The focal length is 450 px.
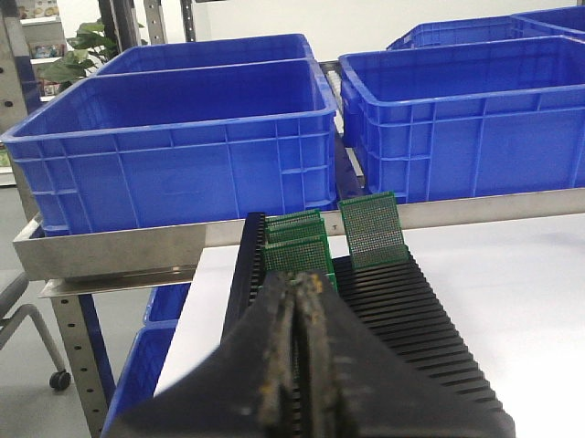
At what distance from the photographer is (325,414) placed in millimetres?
75

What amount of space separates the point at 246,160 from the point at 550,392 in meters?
0.405

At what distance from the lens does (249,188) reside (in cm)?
60.7

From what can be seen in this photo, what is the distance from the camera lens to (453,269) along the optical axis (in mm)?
516

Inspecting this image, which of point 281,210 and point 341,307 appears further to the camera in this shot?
point 281,210

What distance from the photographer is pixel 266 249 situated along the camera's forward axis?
1.401 ft

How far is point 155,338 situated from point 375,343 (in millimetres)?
1016

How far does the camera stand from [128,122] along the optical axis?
85.8 centimetres

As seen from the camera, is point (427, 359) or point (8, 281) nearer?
point (427, 359)

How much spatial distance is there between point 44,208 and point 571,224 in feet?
2.293

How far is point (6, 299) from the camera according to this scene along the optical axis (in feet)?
3.878

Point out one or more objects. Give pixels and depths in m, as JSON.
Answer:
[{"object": "rack", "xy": [411, 311], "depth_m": 0.392}]

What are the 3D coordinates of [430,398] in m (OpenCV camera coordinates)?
(0.019, 0.028, 0.062)

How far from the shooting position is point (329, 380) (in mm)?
74

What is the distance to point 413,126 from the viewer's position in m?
0.573

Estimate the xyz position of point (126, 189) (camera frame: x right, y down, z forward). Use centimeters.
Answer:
(-22.0, -1.2, 59.4)

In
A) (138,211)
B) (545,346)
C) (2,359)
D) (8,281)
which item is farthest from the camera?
(2,359)

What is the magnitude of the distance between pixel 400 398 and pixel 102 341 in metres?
0.923
